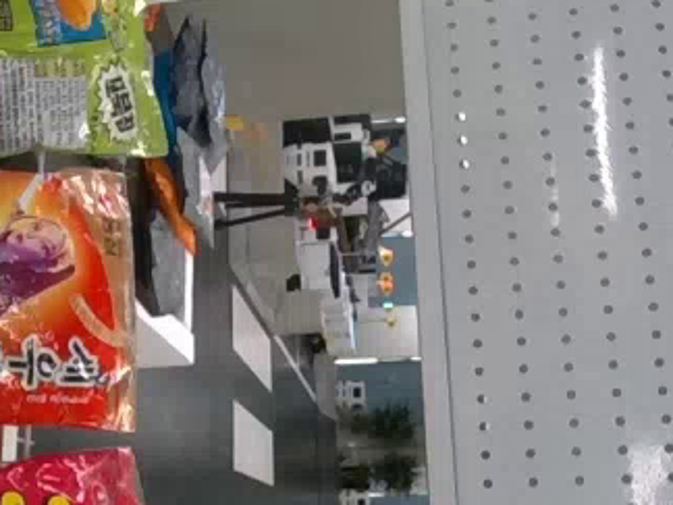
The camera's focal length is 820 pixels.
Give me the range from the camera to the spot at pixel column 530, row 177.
~506 mm

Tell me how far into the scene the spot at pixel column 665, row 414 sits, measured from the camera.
~460 mm

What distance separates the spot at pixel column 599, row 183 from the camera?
~502 mm

